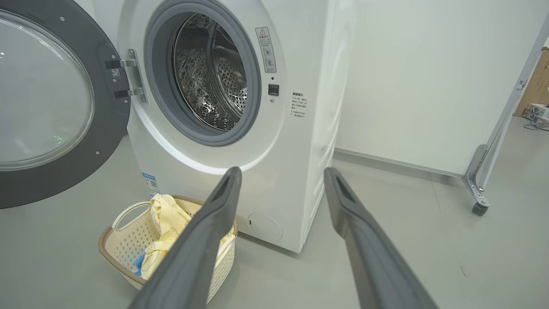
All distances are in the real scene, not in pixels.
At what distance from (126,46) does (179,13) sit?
0.198 metres

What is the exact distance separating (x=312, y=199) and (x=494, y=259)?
2.069 ft

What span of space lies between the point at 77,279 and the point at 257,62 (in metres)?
0.731

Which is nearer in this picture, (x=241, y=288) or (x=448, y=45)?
(x=241, y=288)

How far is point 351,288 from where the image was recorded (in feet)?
1.817

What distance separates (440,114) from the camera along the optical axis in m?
0.855

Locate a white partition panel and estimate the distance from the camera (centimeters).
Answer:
[428,77], 81.2 centimeters

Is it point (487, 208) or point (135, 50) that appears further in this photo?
point (487, 208)

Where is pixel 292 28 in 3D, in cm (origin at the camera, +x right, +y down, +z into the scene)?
(3.3, -23.9, 35.6)

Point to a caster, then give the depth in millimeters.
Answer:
(478, 207), 810 millimeters

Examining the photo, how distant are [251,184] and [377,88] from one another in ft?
2.370

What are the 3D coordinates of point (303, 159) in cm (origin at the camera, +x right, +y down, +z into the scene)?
(6.7, -2.1, 46.3)

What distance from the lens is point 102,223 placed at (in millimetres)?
725

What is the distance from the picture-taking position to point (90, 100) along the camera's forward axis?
0.486 metres

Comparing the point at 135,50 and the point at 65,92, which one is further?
the point at 135,50

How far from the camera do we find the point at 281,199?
54.2 centimetres

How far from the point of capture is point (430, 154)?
0.940m

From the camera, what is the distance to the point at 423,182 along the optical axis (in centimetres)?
101.0

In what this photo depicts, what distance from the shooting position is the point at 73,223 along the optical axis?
28.52 inches
